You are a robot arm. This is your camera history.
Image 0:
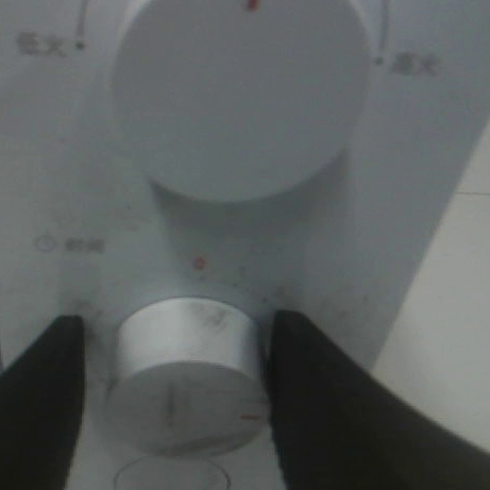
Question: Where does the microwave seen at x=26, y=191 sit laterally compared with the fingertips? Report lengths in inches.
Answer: left by 1.2 in

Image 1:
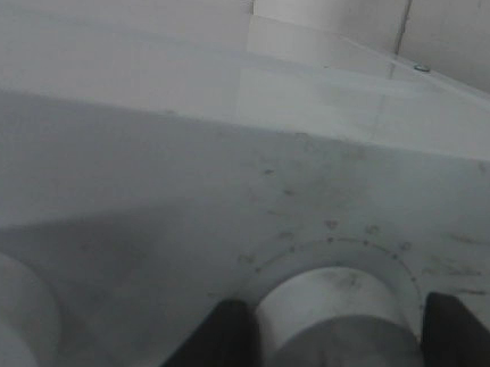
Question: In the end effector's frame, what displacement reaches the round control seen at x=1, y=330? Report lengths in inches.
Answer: left by 2.2 in, up by 0.6 in and back by 0.7 in

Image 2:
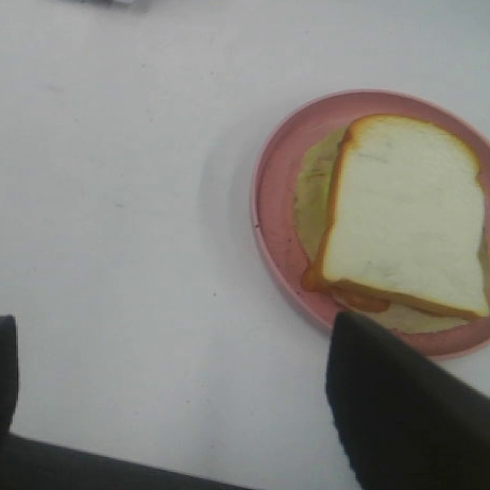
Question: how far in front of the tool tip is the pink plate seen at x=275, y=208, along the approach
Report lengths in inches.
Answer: 10.4 in

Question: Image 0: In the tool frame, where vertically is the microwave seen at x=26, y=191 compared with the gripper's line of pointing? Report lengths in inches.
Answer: up by 1.5 in

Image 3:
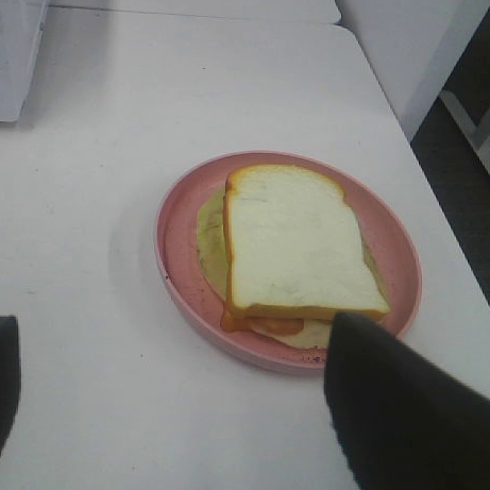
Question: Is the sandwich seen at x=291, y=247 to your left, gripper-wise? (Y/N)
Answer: N

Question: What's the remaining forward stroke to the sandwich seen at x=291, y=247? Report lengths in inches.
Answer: 9.8 in

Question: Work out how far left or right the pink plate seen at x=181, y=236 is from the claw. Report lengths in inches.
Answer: right by 0.5 in

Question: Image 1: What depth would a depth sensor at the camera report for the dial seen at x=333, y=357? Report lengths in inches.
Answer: 4.2 in

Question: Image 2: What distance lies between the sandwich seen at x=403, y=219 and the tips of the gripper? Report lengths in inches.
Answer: 10.9 in

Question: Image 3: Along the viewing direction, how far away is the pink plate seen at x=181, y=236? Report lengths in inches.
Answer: 17.2 in

